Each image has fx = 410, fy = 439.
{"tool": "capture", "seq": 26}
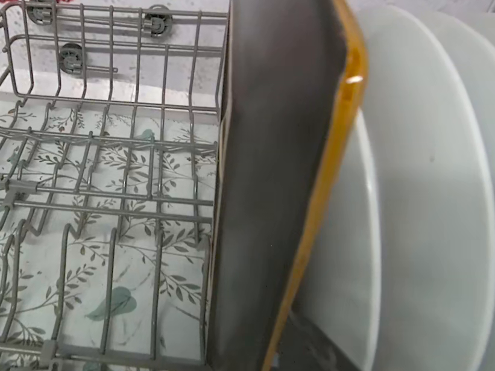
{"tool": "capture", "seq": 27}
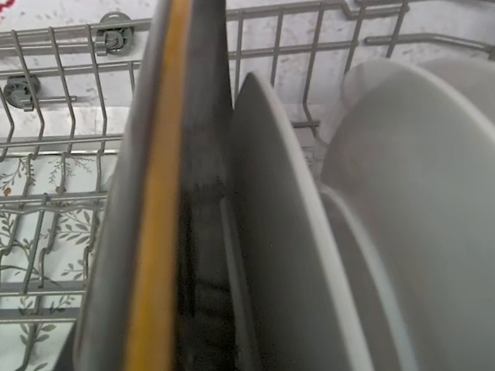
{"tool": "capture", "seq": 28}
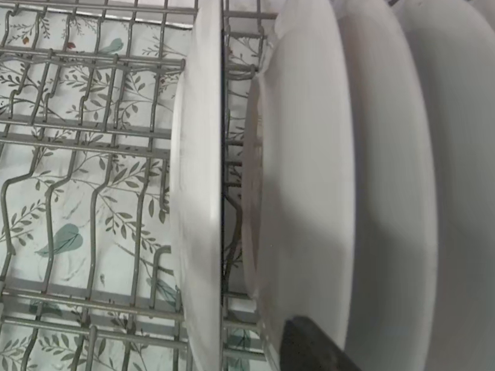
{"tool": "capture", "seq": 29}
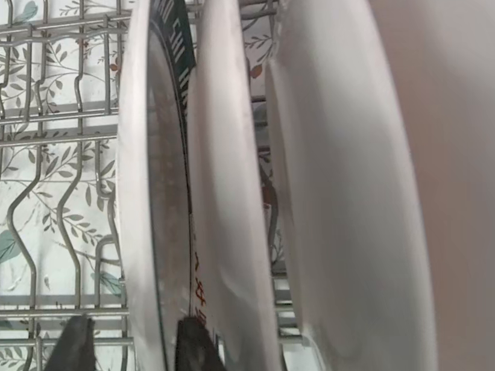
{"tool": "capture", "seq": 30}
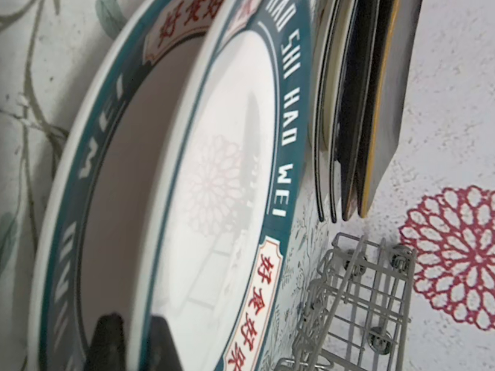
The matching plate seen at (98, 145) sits 99 millimeters from the camera.
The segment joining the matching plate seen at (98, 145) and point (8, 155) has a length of 23 millimeters.
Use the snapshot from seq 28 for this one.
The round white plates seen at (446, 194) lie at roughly 146 millimeters from the camera.
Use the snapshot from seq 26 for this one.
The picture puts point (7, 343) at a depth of 226 millimeters.
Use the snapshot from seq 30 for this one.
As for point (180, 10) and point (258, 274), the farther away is point (258, 274).
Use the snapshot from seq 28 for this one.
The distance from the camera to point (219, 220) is 130 millimeters.
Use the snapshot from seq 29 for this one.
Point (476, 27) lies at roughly 104 millimeters from the camera.
